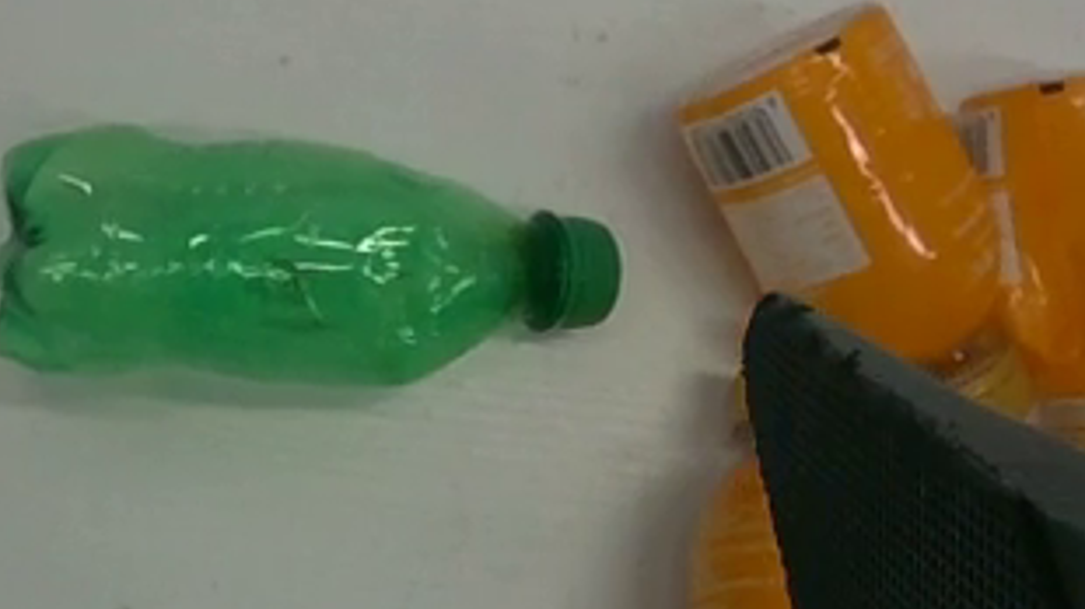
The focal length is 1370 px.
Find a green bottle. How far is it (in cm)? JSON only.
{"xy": [281, 264], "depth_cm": 32.6}
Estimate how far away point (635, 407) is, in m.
0.38
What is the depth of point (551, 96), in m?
0.40
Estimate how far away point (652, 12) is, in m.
0.41
